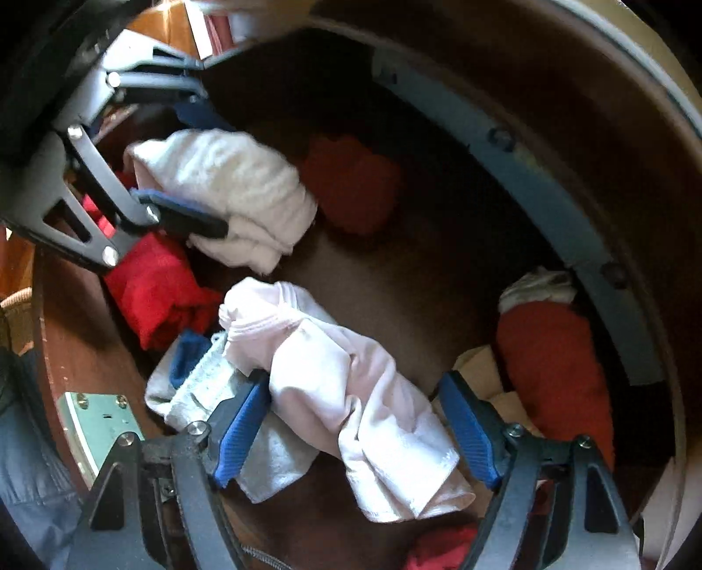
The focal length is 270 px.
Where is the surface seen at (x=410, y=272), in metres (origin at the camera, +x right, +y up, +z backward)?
(0.034, 0.019, -0.177)

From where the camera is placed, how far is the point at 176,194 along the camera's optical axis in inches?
4.41

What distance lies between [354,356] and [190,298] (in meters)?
0.09

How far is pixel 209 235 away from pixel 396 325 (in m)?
0.12

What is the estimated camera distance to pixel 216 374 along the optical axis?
4.25 inches

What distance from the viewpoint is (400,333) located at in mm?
166

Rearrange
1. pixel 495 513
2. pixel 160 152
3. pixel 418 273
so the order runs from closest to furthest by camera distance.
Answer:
pixel 495 513 → pixel 160 152 → pixel 418 273

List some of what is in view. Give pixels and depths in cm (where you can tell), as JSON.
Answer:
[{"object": "white dotted garment", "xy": [228, 184], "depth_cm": 11.9}, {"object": "red roll", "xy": [557, 364]}, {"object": "pale pink garment", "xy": [351, 395], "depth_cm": 10.2}]

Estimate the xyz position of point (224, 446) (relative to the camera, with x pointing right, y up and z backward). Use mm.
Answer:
(-41, -44, -66)

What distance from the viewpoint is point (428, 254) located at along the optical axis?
18.2 centimetres

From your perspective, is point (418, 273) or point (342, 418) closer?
point (342, 418)

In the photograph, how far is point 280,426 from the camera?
0.398 ft

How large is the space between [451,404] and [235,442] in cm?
8.4

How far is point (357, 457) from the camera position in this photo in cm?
9.3

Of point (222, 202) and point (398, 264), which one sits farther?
point (398, 264)

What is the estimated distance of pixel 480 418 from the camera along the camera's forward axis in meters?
0.08

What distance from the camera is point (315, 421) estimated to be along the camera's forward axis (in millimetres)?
101

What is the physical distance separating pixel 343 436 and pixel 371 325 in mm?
80
